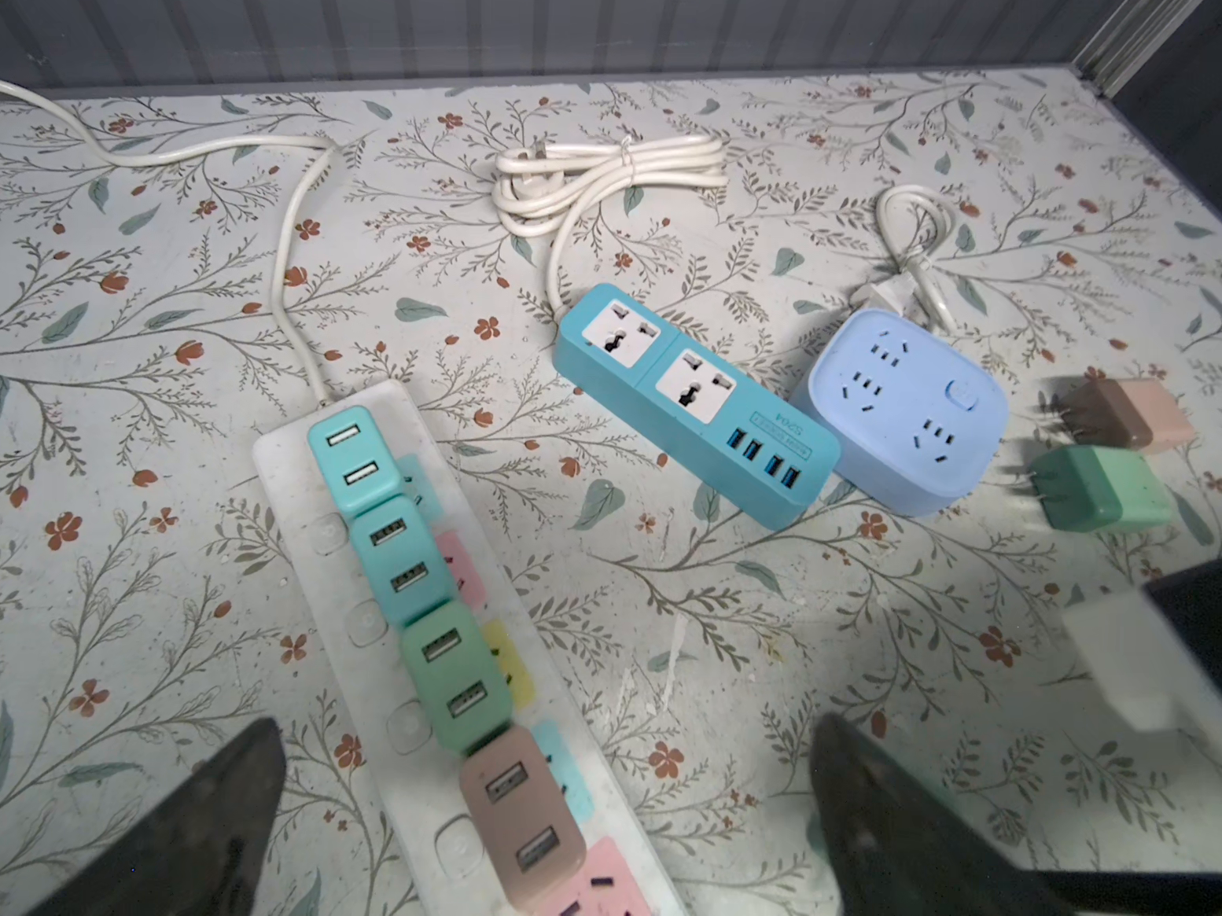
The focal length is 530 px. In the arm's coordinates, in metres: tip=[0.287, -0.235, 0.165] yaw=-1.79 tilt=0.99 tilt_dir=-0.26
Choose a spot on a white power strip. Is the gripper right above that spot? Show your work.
White power strip: at (280, 470)
Where the gripper would land: (522, 759)
Offset right in the picture ≈ -0.113 m
Offset up in the picture ≈ 0.111 m
Picture right, in the arm's axes = (cos(yaw), sin(yaw)) = (cos(-1.79), sin(-1.79)) = (-0.217, -0.976)
Picture up, in the arm's axes = (-sin(yaw), cos(yaw)) = (0.976, -0.217)
Move = offset right × picture right + offset up × picture up = -0.113 × (-0.217, -0.976) + 0.111 × (0.976, -0.217) = (0.133, 0.086) m
New position = tip + move = (0.287, -0.235) + (0.133, 0.086) = (0.420, -0.149) m
Length of the move = √(0.133² + 0.086²) = 0.158 m
Lined up (within 0.02 m)? 0.158 ≥ 0.02, so no
